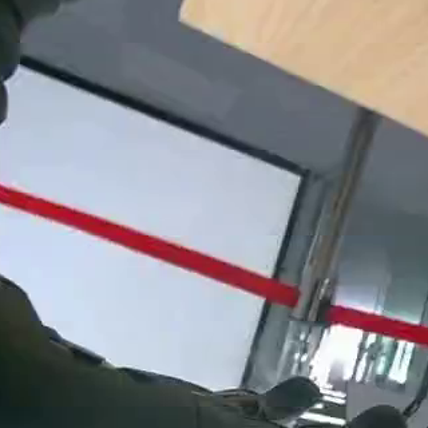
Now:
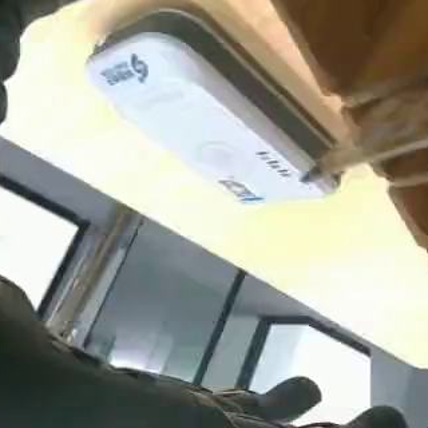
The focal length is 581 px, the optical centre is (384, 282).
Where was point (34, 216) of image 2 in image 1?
[265, 173]
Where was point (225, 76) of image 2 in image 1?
out of view
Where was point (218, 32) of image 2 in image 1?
out of view
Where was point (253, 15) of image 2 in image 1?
out of view
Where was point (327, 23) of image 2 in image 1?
out of view
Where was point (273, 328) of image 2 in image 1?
out of view
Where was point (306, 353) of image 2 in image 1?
out of view
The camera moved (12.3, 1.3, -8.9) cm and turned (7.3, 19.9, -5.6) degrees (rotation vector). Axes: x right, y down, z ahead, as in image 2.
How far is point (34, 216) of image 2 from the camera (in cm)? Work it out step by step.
Match in image 1: (265, 173)
Lens distortion: small
Corrected for the turn = (265, 173) rotated by (-7.3, -19.9, 5.6) degrees = (43, 216)
Disparity in x = 43 - 34 = 9 px, too small to triangulate
Estimated depth ~ 303.3 cm
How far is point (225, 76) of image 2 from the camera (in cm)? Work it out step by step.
Match in image 1: out of view, so can't triangulate
Estimated depth ~ 26.4 cm
